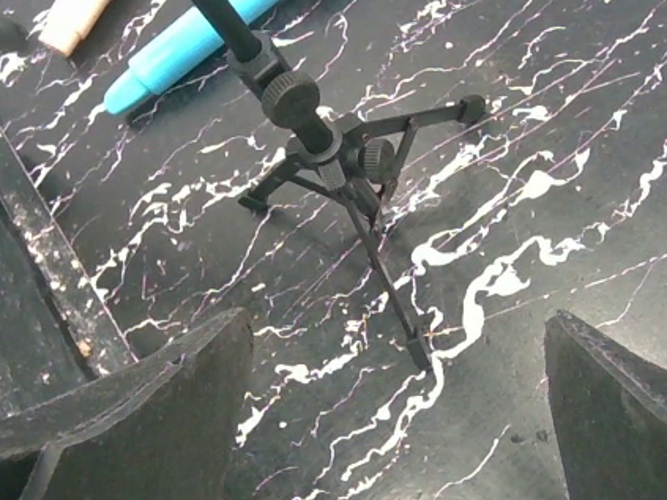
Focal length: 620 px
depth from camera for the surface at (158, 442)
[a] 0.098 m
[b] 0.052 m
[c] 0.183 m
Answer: a
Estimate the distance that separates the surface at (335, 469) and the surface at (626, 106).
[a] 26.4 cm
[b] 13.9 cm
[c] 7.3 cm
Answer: a
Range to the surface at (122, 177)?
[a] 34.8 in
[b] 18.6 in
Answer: b
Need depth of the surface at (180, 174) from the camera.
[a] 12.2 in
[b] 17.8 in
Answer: b
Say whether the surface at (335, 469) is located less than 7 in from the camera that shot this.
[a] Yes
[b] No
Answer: b
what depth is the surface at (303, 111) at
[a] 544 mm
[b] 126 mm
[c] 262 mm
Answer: c
